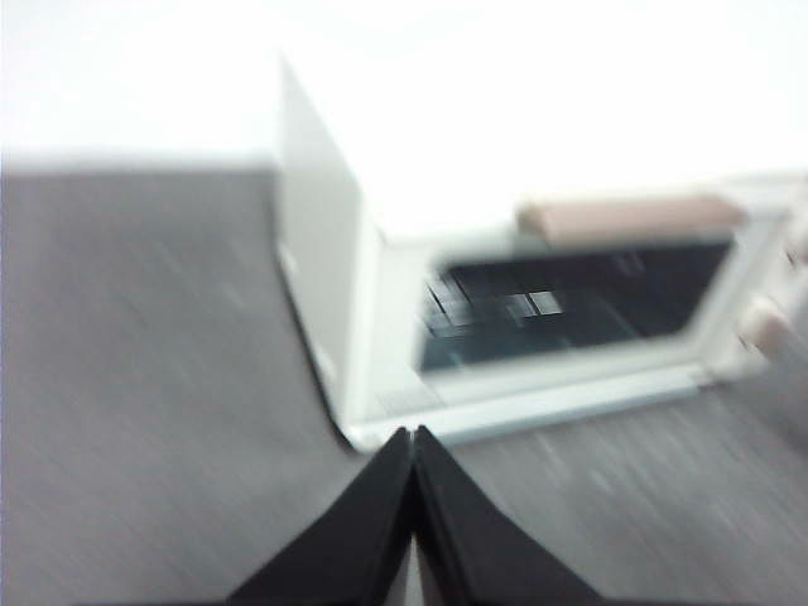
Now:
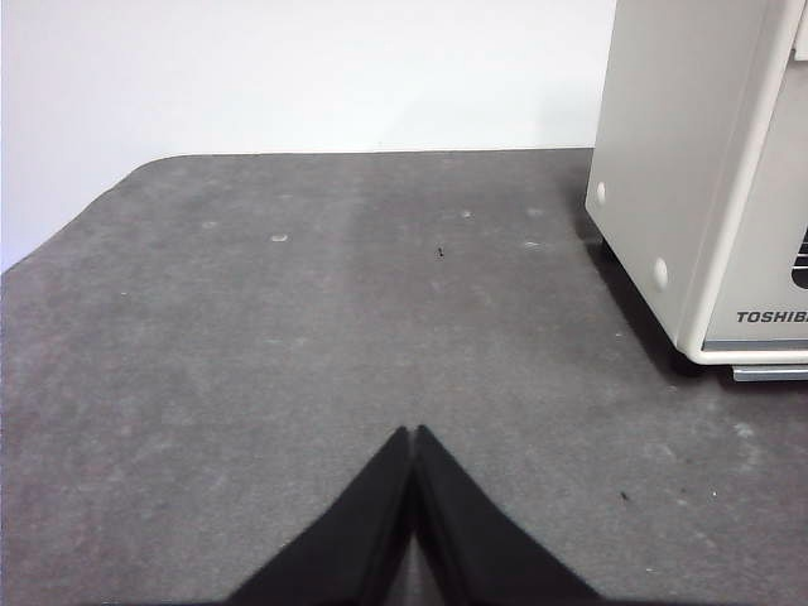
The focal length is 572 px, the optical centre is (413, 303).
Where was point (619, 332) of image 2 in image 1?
[306, 401]
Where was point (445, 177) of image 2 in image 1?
[151, 208]
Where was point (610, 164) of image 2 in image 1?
[293, 240]
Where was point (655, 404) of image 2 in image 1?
[325, 476]
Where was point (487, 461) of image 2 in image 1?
[165, 575]
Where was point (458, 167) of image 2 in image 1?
[168, 194]
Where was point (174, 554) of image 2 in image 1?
out of view
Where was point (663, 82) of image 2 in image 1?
[315, 198]
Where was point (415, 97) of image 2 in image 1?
[111, 116]
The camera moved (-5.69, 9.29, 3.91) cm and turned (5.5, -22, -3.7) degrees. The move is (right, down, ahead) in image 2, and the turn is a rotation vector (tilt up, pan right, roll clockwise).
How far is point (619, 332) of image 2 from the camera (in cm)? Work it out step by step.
In image 1: (306, 401)
Lens distortion: small
With the camera's turn undone = (306, 401) rotated by (-5.5, 22, 3.7) degrees = (520, 459)
Shift in y = 459 − 332 = 127 px
Pixels from centre = 459 − 303 = 156 px
Depth = (focal length × move down − pixels from centre × move ahead) / shift = (572 × 9.29 − 156 × 3.91) / 127 = (5313.88 − 609.96) / 127 = 4703.92 / 127 = 37.0 cm
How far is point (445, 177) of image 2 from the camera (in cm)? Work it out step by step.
In image 1: (151, 208)
Lens distortion: small
With the camera's turn undone = (151, 208) rotated by (-5.5, 22, 3.7) degrees = (393, 262)
Shift in y = 262 − 177 = 85 px
Pixels from centre = 262 − 303 = -41 px
Depth = (focal length × move down − pixels from centre × move ahead) / shift = (572 × 9.29 − (-41) × 3.91) / 85 = (5313.88 − (-160.31)) / 85 = 5474.19 / 85 = 64.4 cm
